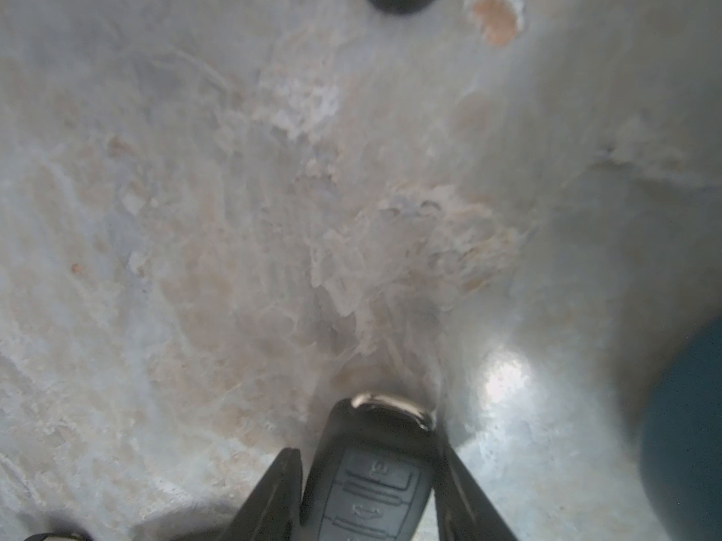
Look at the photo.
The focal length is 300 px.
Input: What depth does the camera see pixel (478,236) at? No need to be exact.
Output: 8 cm
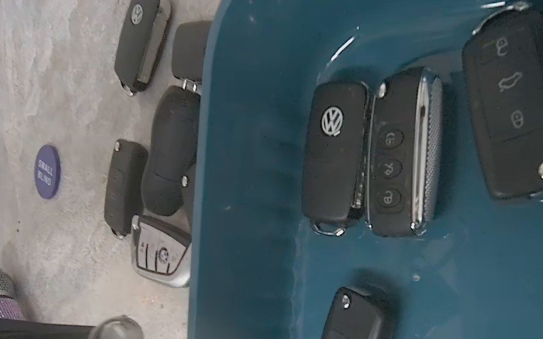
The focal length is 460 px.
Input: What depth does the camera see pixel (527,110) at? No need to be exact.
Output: 17 cm
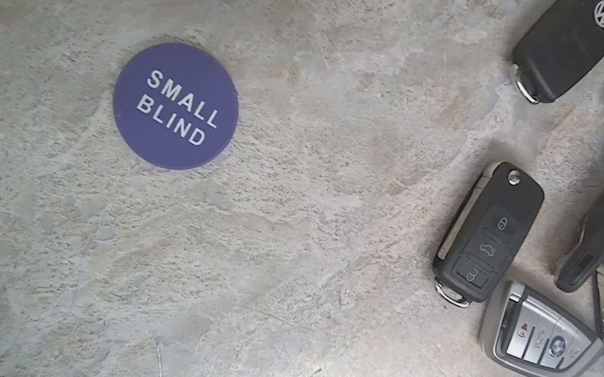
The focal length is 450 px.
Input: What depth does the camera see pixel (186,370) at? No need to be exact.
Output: 21 cm
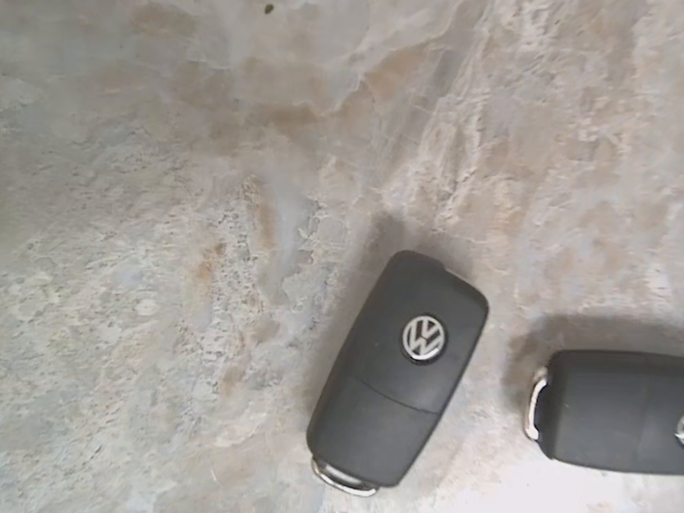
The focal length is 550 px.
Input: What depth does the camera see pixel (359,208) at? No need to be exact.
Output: 16 cm
